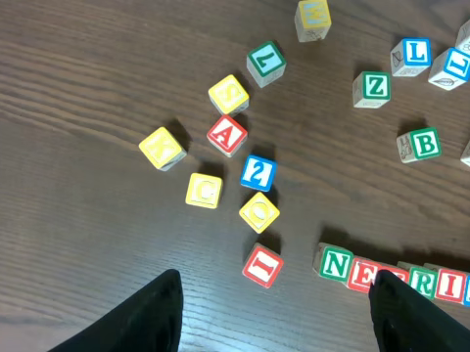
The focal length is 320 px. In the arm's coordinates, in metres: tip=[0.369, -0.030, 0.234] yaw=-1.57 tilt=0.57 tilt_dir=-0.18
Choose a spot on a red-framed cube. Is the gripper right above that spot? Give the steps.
Red-framed cube: pixel (227, 135)
Going straight down, the gripper lands at: (246, 231)
Offset right in the image: about -0.021 m
Offset up in the image: about 0.095 m
Image right, in the arm's axes = (cos(yaw), sin(yaw)) = (cos(-1.57), sin(-1.57)) = (0.001, -1.000)
Image up, in the arm's axes = (-sin(yaw), cos(yaw)) = (1.000, 0.001)
Move = offset right * image right + offset up * image up = -0.021 * (0.001, -1.000) + 0.095 * (1.000, 0.001) = (0.095, 0.021) m
New position = tip + move = (0.369, -0.030) + (0.095, 0.021) = (0.464, -0.009) m
Distance to move = sqrt(0.095^2 + 0.021^2) = 0.097 m
Lined up (within 0.02 m)? 0.097 >= 0.02, so no
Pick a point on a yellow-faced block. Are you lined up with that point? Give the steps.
Yellow-faced block: pixel (259, 213)
Going straight down, the gripper lands at: (246, 231)
Offset right in the image: about 0.011 m
Offset up in the image: about 0.020 m
Image right, in the arm's axes = (cos(yaw), sin(yaw)) = (cos(-1.57), sin(-1.57)) = (0.001, -1.000)
Image up, in the arm's axes = (-sin(yaw), cos(yaw)) = (1.000, 0.001)
Move = offset right * image right + offset up * image up = 0.011 * (0.001, -1.000) + 0.020 * (1.000, 0.001) = (0.020, -0.011) m
New position = tip + move = (0.369, -0.030) + (0.020, -0.011) = (0.389, -0.041) m
Distance to move = sqrt(0.020^2 + (-0.011)^2) = 0.023 m
Lined up (within 0.02 m)? 0.023 >= 0.02, so no
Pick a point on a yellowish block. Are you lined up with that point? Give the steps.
Yellowish block: pixel (227, 93)
Going straight down, the gripper lands at: (246, 231)
Offset right in the image: about -0.022 m
Offset up in the image: about 0.137 m
Image right, in the arm's axes = (cos(yaw), sin(yaw)) = (cos(-1.57), sin(-1.57)) = (0.001, -1.000)
Image up, in the arm's axes = (-sin(yaw), cos(yaw)) = (1.000, 0.001)
Move = offset right * image right + offset up * image up = -0.022 * (0.001, -1.000) + 0.137 * (1.000, 0.001) = (0.137, 0.022) m
New position = tip + move = (0.369, -0.030) + (0.137, 0.022) = (0.506, -0.008) m
Distance to move = sqrt(0.137^2 + 0.022^2) = 0.139 m
Lined up (within 0.02 m)? 0.139 >= 0.02, so no
